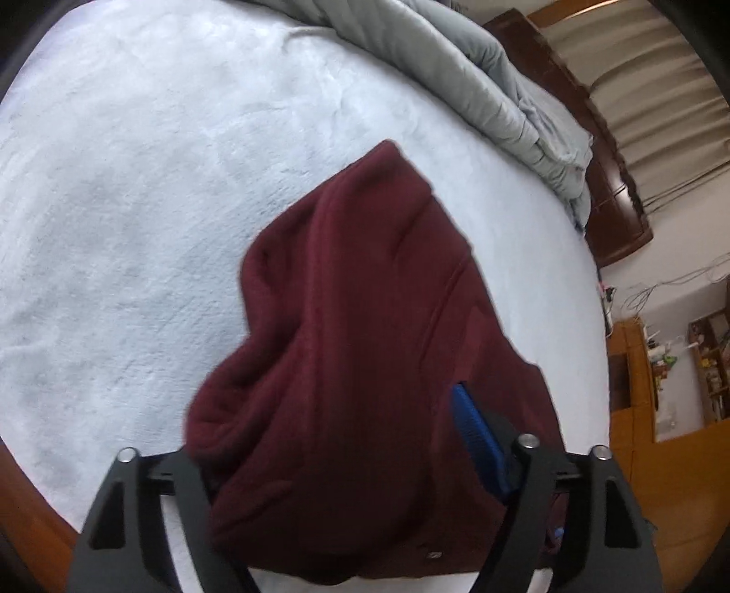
Q1. Compared with the point at (445,125), is the point at (504,174) closer to the camera? Write 1 for yes and 0 for no.
A1. 0

Q2. The grey duvet at (479,82) — depth in mm?
A2. Around 412 mm

Q3. From the camera's point of view, which is nearer: the point at (562,203) or the point at (346,87)?
A3. The point at (346,87)

Q4. Depth check: which is nearer the camera, the point at (541,167) or the point at (128,225)?
A4. The point at (128,225)

Q5. depth of the point at (573,234)
Use mm.
A5. Around 1044 mm

Q6. How distant is the point at (573,234) from the grey duvet at (479,82) in mm?
A6. Around 996 mm

